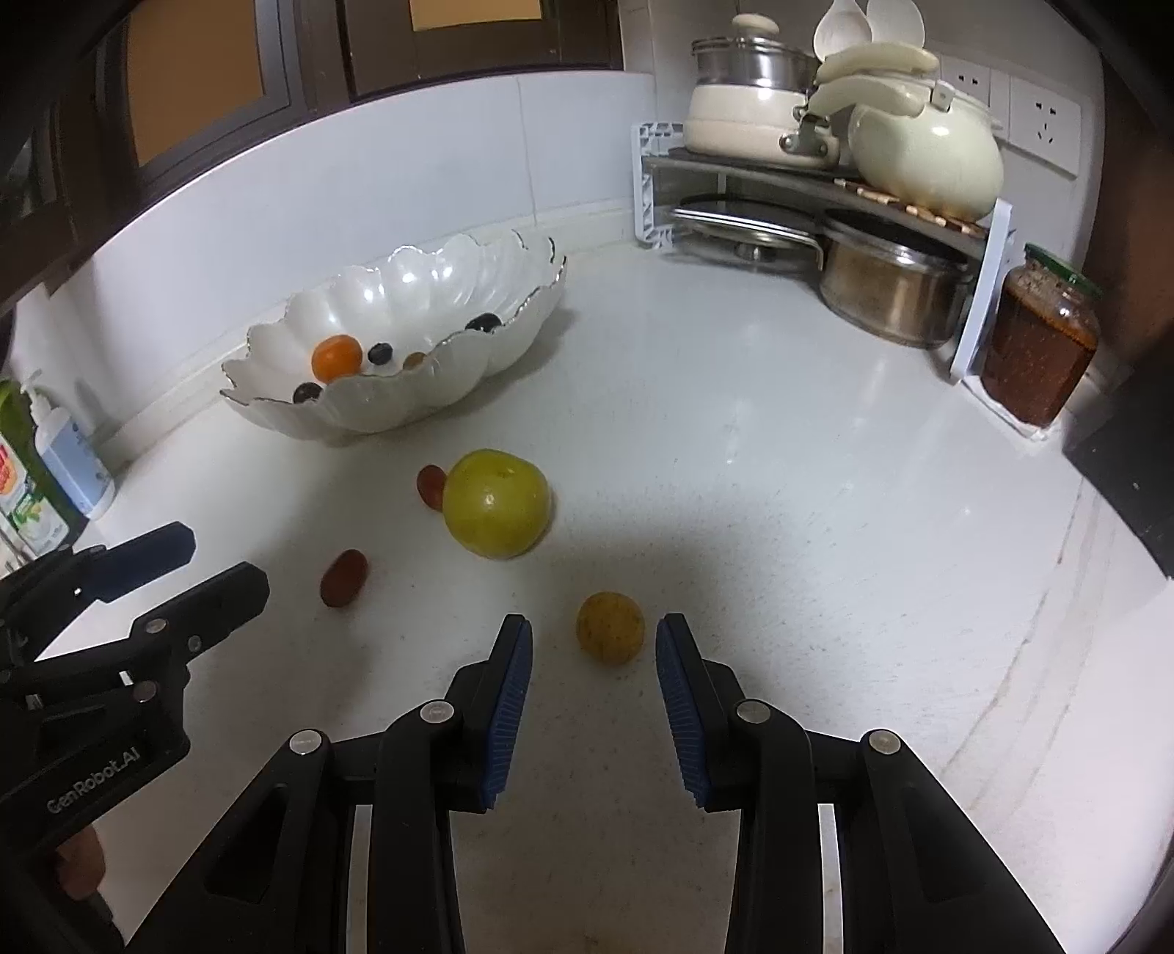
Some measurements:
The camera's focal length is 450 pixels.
From the image, the width of the large yellow-green fruit at (497,504) is estimated at 50 mm.
A straight line from the metal rack at (821,183) to the dark red grape at (343,577) would be 465 mm long.
In camera coordinates, the large yellow-green fruit at (497,504) has a depth of 180 mm.
Of the two, the white scalloped bowl at (381,404) and the dark red grape at (343,577), the farther is the white scalloped bowl.
The small yellow fruit at (610,617) has a depth from the camera of 161 mm.
